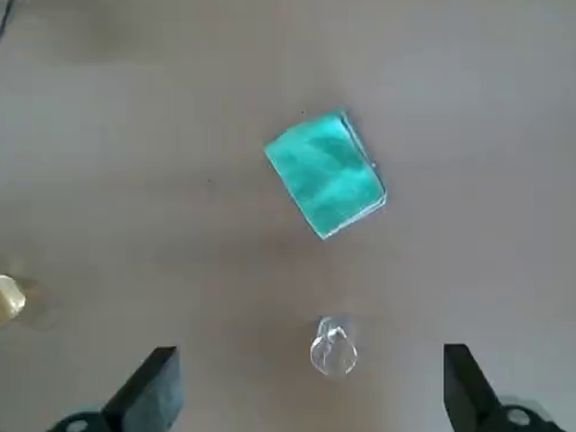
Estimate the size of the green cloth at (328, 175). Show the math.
Physical size: about 14.6 cm
Edge pixels: (300, 124), (354, 220)
Size in the image = sqrt((354 - 300)^2 + (220 - 124)^2) = 110 px
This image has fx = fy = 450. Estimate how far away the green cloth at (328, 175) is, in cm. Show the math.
Distance = focal length * physical size / size in the image = 450 * 14.6 / 110 = 59.7 cm
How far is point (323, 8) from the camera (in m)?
0.572
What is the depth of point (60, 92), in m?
0.611
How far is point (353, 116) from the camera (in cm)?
59.2
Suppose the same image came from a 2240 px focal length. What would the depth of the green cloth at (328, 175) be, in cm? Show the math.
Distance = focal length * physical size / size in the image = 2240 * 14.6 / 110 = 297.3 cm
